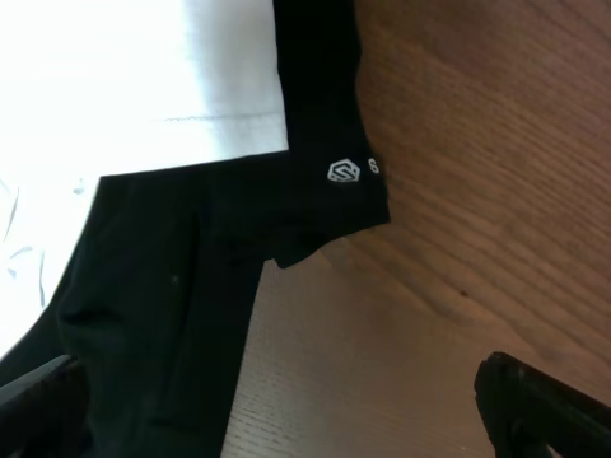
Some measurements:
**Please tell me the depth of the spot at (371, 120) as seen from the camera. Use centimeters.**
roughly 25.1 centimeters

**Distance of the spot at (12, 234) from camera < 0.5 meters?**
yes

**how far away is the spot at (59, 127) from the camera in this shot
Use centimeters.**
roughly 20.2 centimeters

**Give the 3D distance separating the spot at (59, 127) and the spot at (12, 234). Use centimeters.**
roughly 6.7 centimeters

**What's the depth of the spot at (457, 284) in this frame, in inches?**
roughly 10.9 inches

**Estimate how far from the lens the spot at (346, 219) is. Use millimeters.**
roughly 243 millimeters

